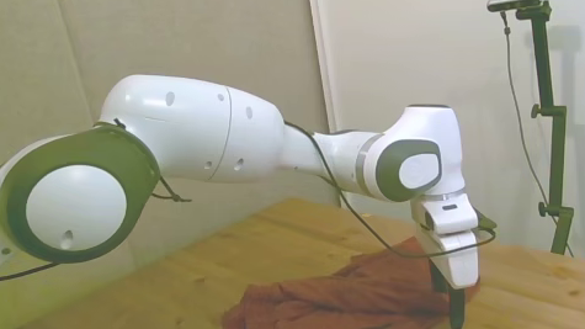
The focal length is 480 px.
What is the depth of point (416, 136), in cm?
67.0
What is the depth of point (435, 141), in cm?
68.4
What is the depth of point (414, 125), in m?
0.678
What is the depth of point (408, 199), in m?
0.657
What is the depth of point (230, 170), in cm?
50.7
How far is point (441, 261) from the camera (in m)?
0.716
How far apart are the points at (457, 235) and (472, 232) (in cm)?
2.3
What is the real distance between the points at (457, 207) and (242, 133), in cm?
34.3
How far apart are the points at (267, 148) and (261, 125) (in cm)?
2.6
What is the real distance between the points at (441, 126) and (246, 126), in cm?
30.1
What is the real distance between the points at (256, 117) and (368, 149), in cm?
19.7
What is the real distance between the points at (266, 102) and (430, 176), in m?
0.252
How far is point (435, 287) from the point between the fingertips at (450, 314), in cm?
5.1
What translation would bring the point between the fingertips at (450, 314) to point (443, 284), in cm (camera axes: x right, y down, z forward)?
-0.4, -4.0, 3.4
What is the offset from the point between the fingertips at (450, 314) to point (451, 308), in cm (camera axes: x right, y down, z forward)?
-0.8, -2.9, -5.4
